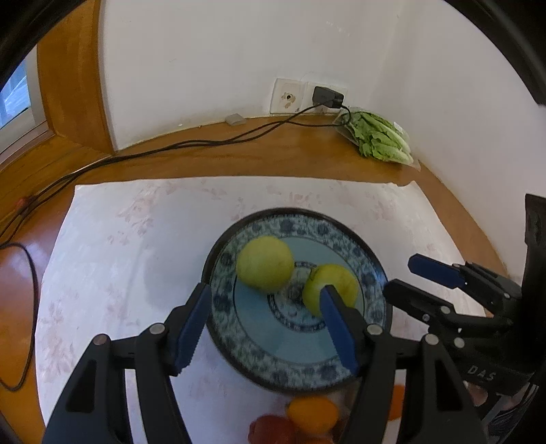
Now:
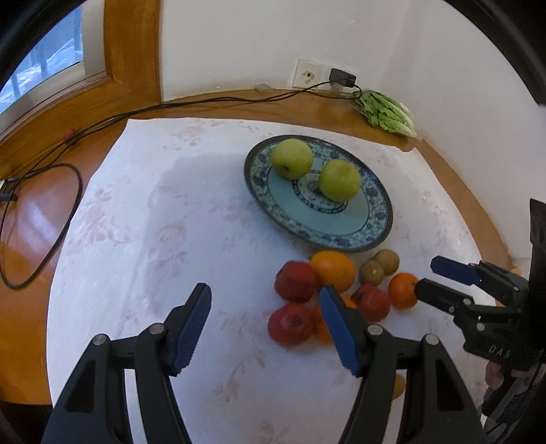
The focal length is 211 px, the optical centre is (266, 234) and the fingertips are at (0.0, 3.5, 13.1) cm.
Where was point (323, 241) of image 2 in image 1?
[303, 379]
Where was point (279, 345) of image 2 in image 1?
out of view
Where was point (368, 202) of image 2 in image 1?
[363, 296]
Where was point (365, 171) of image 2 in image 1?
[362, 249]
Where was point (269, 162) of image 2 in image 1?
[235, 267]
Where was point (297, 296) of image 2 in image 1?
out of view
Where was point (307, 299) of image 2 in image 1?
out of view
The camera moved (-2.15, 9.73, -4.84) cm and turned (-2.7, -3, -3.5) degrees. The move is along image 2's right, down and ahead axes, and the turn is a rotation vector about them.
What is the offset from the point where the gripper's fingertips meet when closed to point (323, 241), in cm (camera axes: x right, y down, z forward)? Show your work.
Same point in image 1: (303, 379)
Lens distortion: too large to triangulate
Depth ≈ 17.8 cm
Right of the camera = (x - centre x) × depth / focal length = (323 - 266) × 17.8 / 211 = 4.8 cm
Down from the camera = (y - centre y) × depth / focal length = (241 - 234) × 17.8 / 211 = 0.6 cm
Offset = (right, down, depth) - fingertips = (4.8, 0.6, 17.8) - (0.0, 3.5, 13.1) = (4.8, -2.9, 4.7) cm
Would closing now pinch that exact spot? no
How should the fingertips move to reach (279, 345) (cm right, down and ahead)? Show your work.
Same point in image 1: out of view, so can't triangulate
Depth ≈ 13.6 cm
Right of the camera ≈ 0.9 cm
Down from the camera ≈ 8.0 cm
Offset = (right, down, depth) - fingertips = (0.9, 8.0, 13.6) - (0.0, 3.5, 13.1) = (0.9, 4.5, 0.5) cm
Would closing now pinch that exact spot? no
